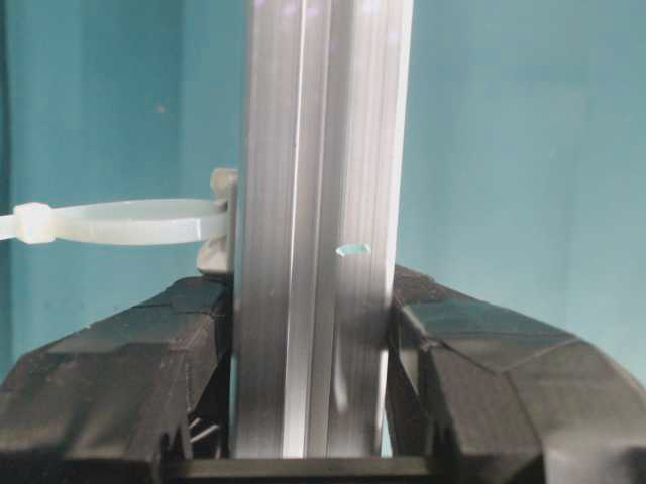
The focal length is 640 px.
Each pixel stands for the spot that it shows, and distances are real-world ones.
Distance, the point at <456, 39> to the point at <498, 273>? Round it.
The real-world distance between the point at <456, 39> and the point at <498, 273> is approximately 14 cm.
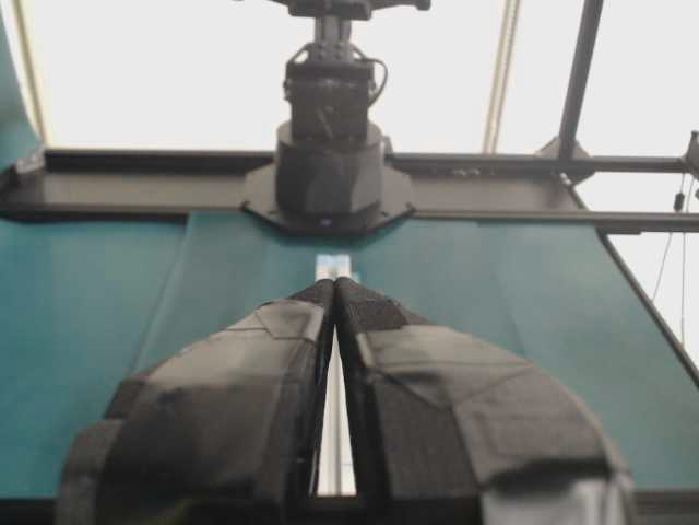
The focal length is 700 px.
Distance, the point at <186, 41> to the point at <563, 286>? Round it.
The real-world distance between the point at <186, 41> and the point at <563, 286> is approximately 77 cm.
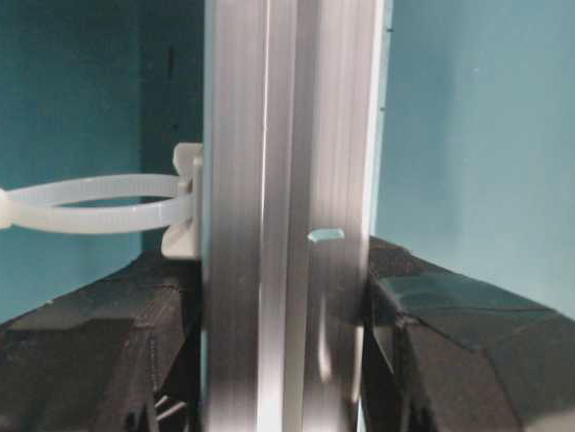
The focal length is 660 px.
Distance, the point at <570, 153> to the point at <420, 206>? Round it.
The real-world distance between the point at <570, 153> and the point at <420, 206> is approximately 4 cm.
